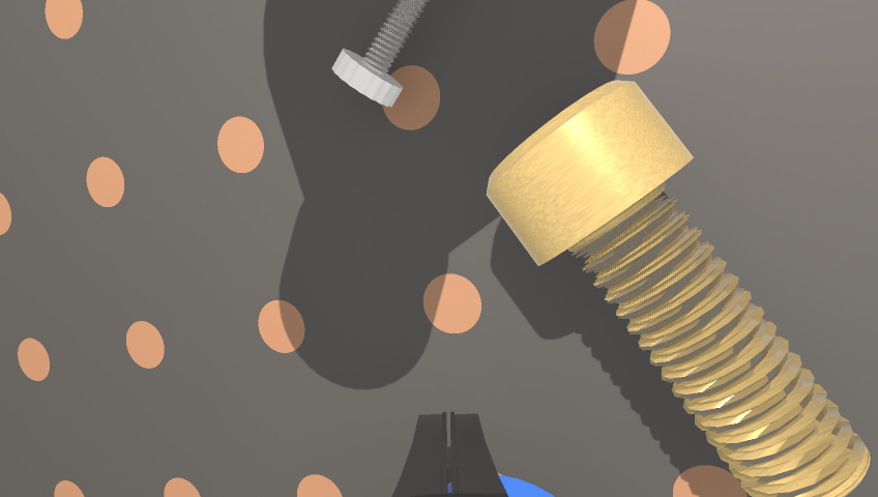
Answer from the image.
**Along the tool's pointing axis, how far past the tip is point (x=428, y=315), in centimetres? Say it as you would aloud.**
Two centimetres

**Could you work out how far sideways the hand has to go to line up with the bolt at (x=675, y=291), in centimetres? Say it as you would aloud.**
Four centimetres to the right

**Align with the bolt at (x=379, y=57): left or right?**
Left

